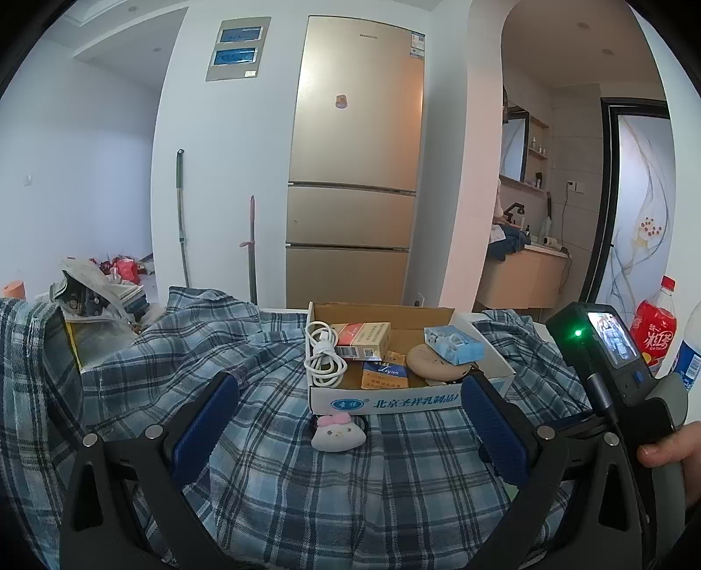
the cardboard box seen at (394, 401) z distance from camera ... 10 inches.
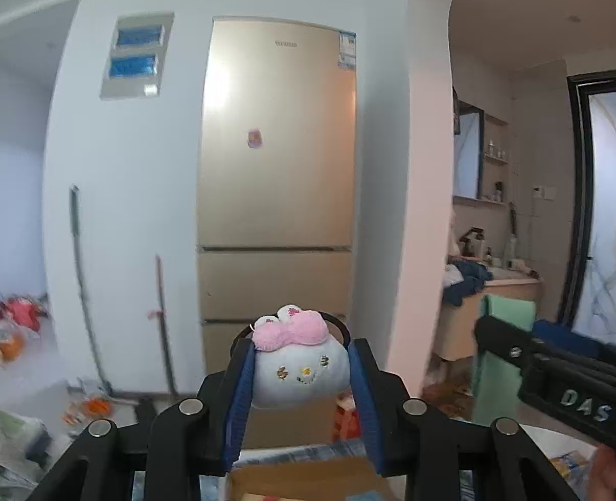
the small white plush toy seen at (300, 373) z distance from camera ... 4 inches.
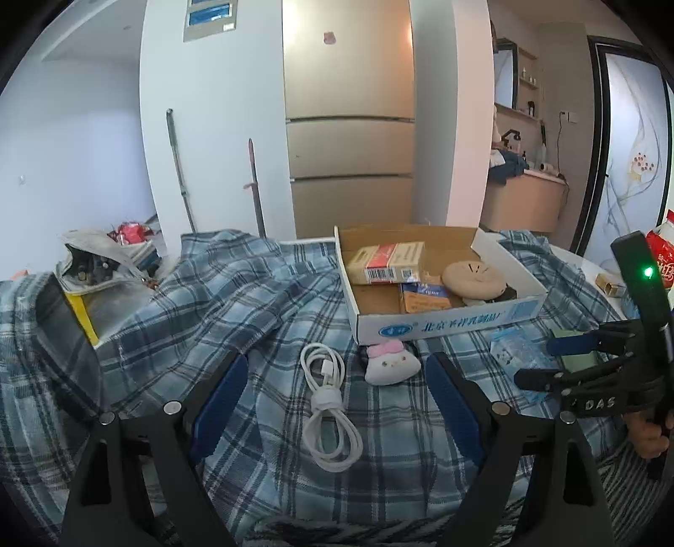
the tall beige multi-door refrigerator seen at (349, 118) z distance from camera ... 34 inches.
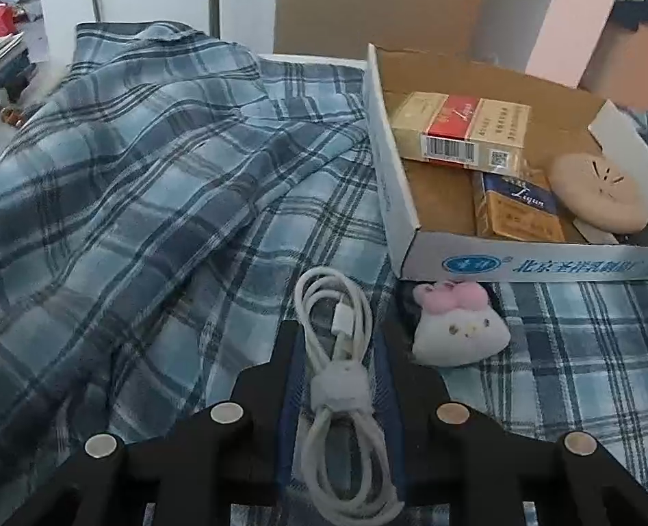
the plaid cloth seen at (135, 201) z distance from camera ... 8 inches.
